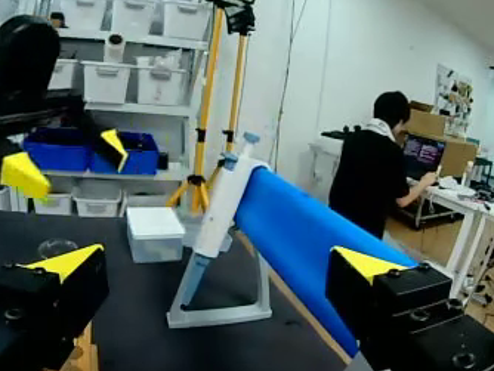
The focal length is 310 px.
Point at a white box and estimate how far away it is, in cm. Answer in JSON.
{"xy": [156, 231], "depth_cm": 57.9}
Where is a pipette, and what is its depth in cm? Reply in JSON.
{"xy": [210, 228], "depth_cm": 32.9}
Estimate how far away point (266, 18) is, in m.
2.502
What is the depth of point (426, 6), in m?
3.117
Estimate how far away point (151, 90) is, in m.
1.817
